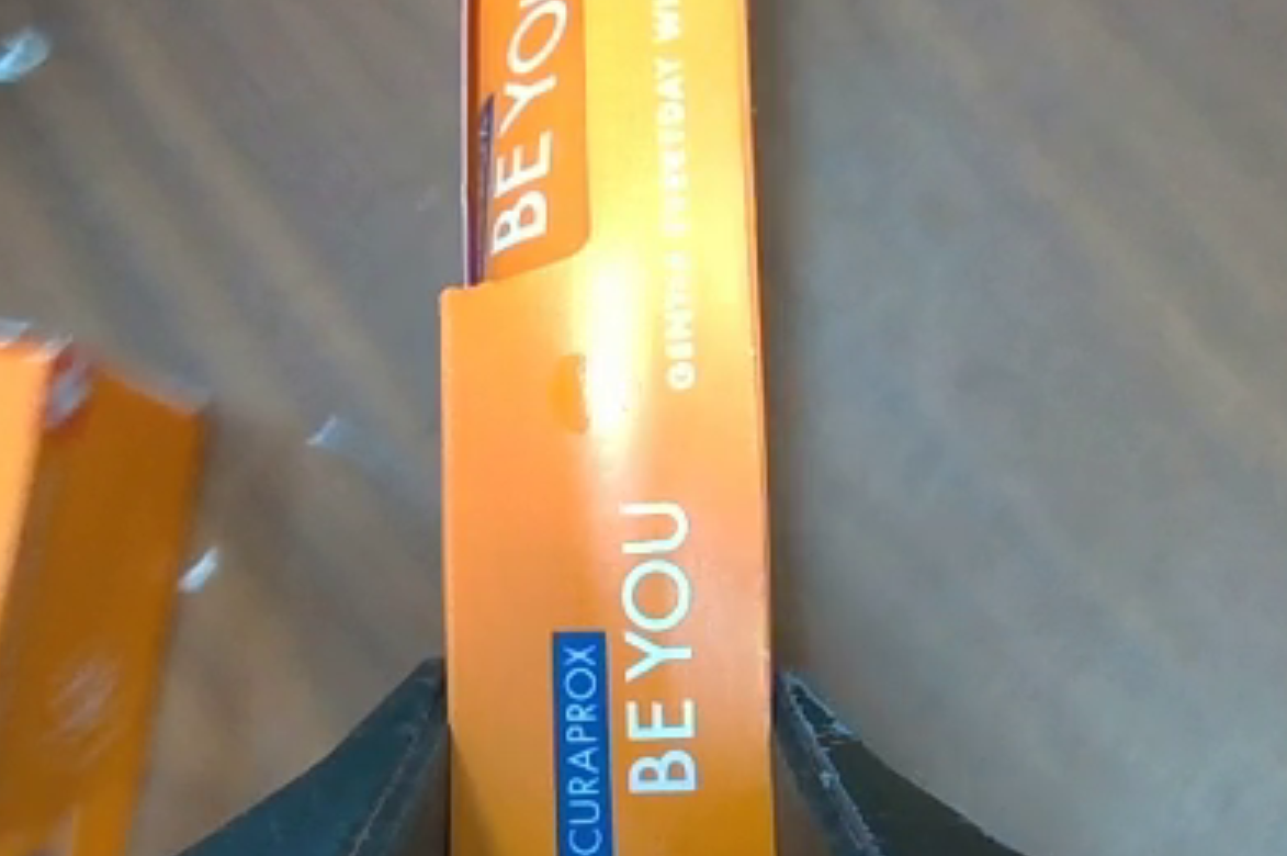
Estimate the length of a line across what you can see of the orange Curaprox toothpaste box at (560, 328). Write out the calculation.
True size ≈ 3.2 cm
Edge pixels: (441, 331), (757, 325)
Apparent size = sqrt((757 - 441)^2 + (331 - 325)^2) = 316 px
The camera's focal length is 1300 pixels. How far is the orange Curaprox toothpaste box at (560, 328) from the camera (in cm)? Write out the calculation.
Depth = focal length * true size / apparent size = 1300 * 3.2 / 316 = 13.2 cm
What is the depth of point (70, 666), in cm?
15.9
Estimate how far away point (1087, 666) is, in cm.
15.6
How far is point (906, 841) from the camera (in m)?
0.09
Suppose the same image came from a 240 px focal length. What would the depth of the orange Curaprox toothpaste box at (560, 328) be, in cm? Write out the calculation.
Depth = focal length * true size / apparent size = 240 * 3.2 / 316 = 2.4 cm
